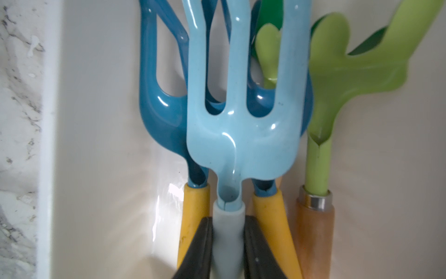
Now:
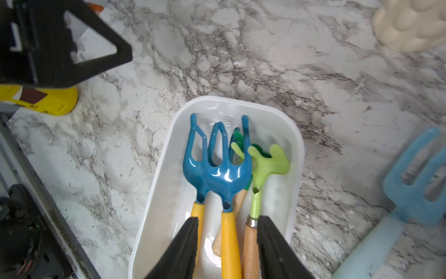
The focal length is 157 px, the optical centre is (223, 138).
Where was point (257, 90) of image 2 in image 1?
out of view
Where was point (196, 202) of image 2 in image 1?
[189, 186]
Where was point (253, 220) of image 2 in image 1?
[318, 197]
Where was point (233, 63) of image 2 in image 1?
out of view
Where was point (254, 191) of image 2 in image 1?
[316, 140]
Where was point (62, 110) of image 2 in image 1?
out of view
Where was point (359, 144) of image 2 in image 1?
out of view
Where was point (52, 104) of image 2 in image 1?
out of view
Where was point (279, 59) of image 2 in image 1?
out of view
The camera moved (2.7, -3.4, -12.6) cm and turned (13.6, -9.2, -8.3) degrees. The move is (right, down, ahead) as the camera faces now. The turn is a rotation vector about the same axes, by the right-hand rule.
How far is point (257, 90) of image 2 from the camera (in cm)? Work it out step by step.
Same point in image 1: out of view, so can't triangulate
Depth ≈ 25.6 cm
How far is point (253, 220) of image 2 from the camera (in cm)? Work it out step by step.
Same point in image 1: (318, 197)
Lens distortion: small, but non-square pixels can throw off triangulation
Depth ≈ 20.3 cm
